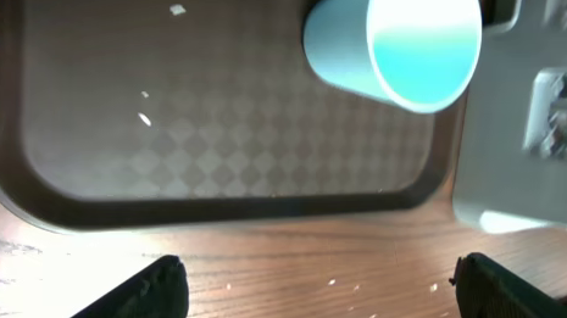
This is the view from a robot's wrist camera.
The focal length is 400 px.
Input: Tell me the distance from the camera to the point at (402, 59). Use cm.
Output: 23.7
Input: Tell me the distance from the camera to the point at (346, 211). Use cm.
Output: 28.2
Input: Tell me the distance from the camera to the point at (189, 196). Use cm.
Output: 23.8
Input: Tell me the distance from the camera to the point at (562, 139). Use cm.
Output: 26.1
